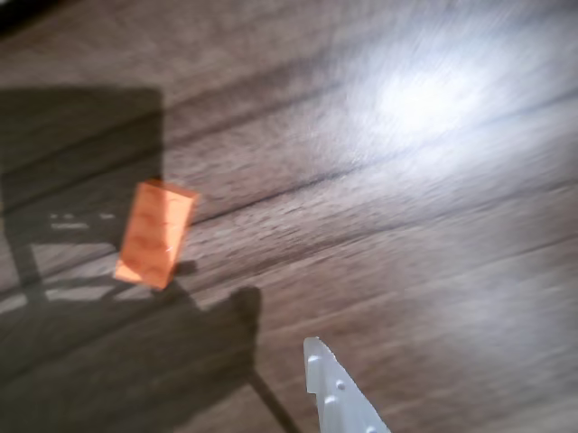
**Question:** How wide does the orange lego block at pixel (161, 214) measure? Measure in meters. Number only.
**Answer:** 0.018

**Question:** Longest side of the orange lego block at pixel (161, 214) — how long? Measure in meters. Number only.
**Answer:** 0.034

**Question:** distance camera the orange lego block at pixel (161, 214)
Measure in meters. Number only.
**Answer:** 0.101

